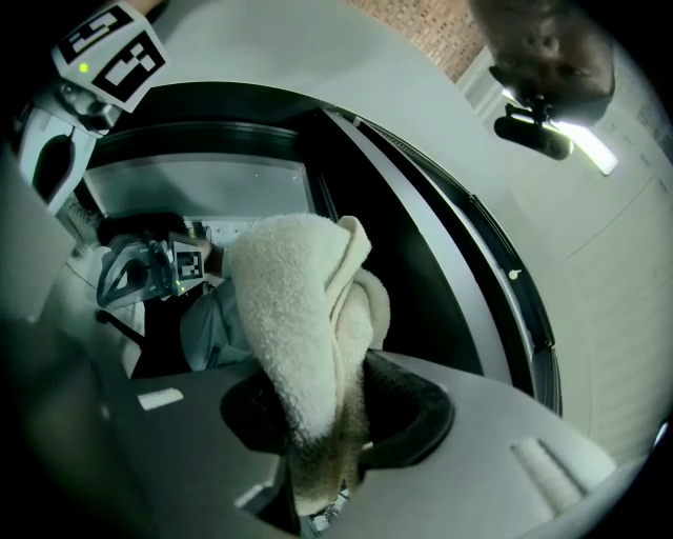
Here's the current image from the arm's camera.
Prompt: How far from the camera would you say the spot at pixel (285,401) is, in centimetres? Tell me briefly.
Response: The spot at pixel (285,401) sits about 6.1 cm away.

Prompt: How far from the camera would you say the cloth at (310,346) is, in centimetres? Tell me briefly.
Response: The cloth at (310,346) sits about 7.0 cm away.

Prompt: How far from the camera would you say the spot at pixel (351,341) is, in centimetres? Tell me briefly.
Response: The spot at pixel (351,341) sits about 9.2 cm away.

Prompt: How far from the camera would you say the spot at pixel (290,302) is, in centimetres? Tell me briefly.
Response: The spot at pixel (290,302) sits about 7.3 cm away.

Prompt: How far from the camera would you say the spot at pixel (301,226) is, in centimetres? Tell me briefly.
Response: The spot at pixel (301,226) sits about 8.6 cm away.

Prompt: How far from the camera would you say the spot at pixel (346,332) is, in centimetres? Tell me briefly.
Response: The spot at pixel (346,332) sits about 9.4 cm away.

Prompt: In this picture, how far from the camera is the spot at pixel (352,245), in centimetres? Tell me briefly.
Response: That's 10.2 cm.

